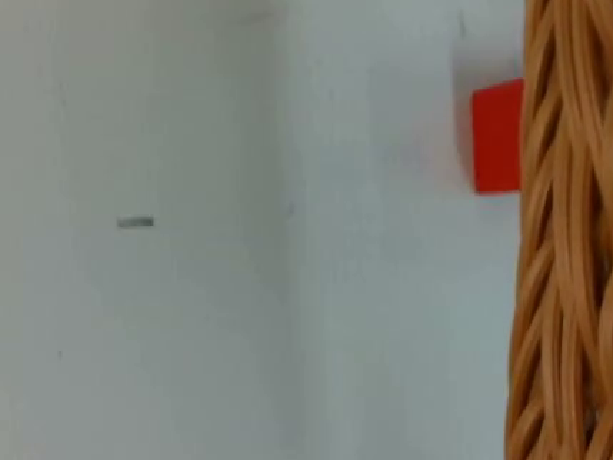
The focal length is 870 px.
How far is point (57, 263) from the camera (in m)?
0.306
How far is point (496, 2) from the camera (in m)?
0.405
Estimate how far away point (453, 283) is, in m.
0.401
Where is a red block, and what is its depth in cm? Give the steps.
Location: (495, 105)
Opposite edges: (497, 85), (497, 192)
Span in pixels = 192 - 85 = 107 px
Physical span ≈ 4.7 cm
Depth = focal length × physical span / span in pixels = 870 × 4.7 / 107 = 38.2 cm
